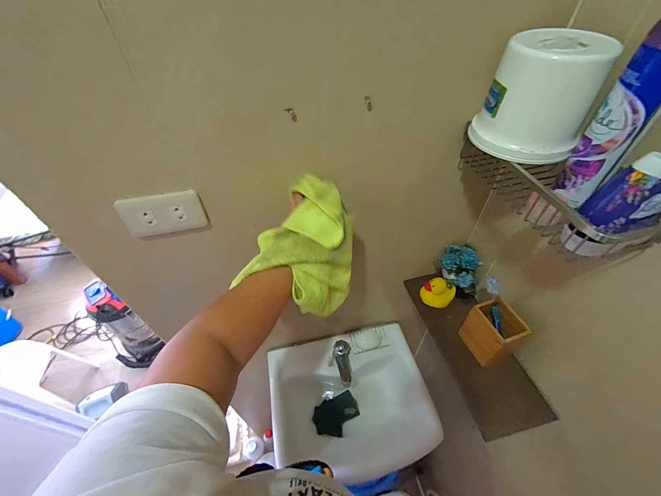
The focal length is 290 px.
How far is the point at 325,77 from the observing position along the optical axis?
480mm

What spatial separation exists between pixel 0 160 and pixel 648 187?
72.5 cm

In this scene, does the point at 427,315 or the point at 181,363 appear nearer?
the point at 181,363

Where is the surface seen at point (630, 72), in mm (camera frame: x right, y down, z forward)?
(312, -182, 308)

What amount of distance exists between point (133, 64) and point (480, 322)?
0.696 m

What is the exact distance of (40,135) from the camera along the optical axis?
0.381 metres

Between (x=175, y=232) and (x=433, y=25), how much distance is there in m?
0.533

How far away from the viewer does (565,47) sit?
1.124ft

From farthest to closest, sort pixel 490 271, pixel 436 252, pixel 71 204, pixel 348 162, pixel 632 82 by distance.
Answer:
pixel 436 252 → pixel 490 271 → pixel 348 162 → pixel 71 204 → pixel 632 82

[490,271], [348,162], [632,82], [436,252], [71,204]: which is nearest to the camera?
[632,82]

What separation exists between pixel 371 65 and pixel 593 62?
11.45 inches

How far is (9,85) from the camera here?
329mm

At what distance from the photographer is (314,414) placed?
85.9 centimetres

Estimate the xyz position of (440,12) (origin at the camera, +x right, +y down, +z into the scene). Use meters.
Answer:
(0.168, -0.360, 0.449)

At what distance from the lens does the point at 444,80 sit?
0.512m

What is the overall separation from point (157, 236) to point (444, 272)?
65.0 cm

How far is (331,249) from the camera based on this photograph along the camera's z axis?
0.439m

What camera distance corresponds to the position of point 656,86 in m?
0.299

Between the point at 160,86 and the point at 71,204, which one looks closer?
the point at 160,86

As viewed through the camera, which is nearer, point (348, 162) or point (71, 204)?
point (71, 204)

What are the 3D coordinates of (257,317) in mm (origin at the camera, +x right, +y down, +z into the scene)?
(-95, 91, 380)

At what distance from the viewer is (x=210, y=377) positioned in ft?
1.108

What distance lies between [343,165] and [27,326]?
2174 mm
